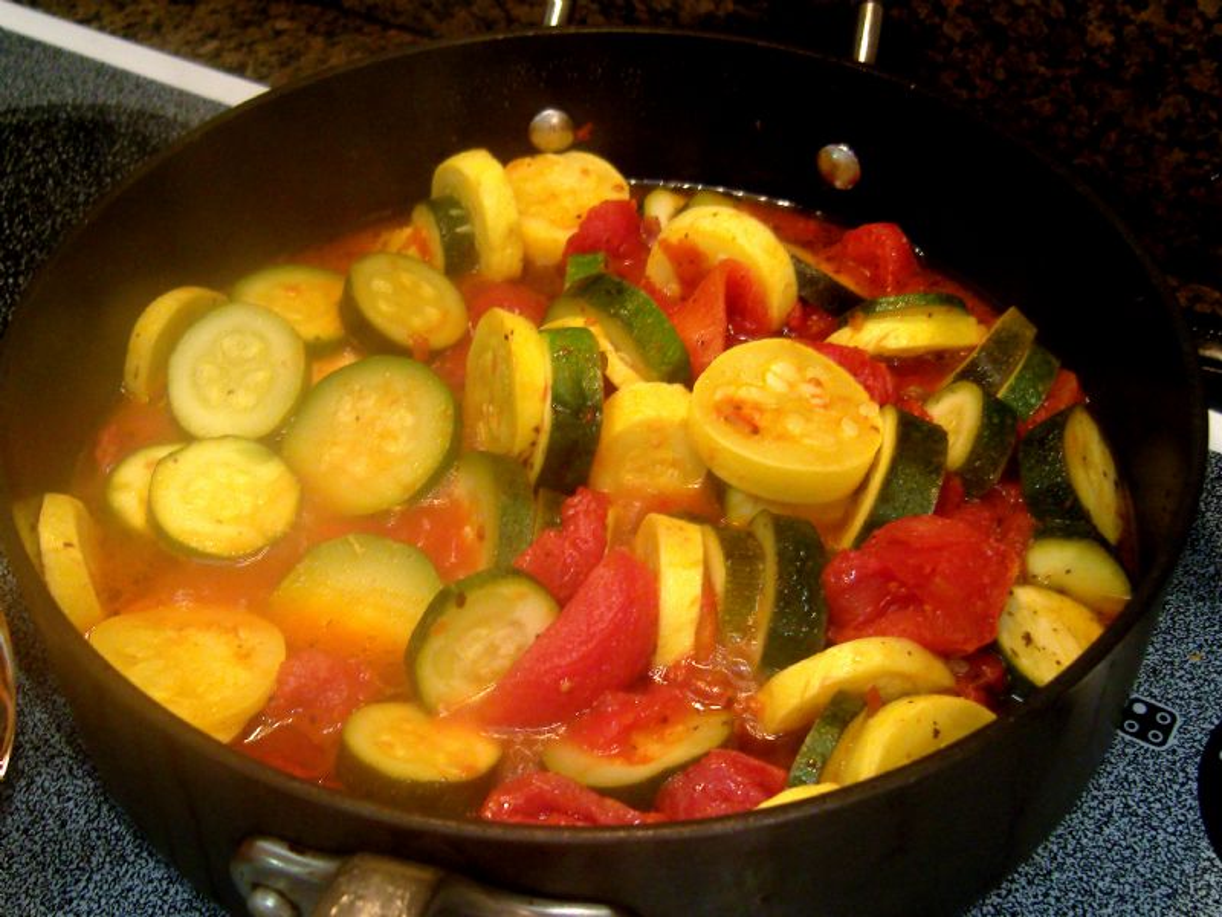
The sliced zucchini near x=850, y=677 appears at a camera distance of fifty centimetres.
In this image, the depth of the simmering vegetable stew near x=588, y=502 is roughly fifty-four centimetres.
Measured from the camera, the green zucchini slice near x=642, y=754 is forty-nine centimetres away.
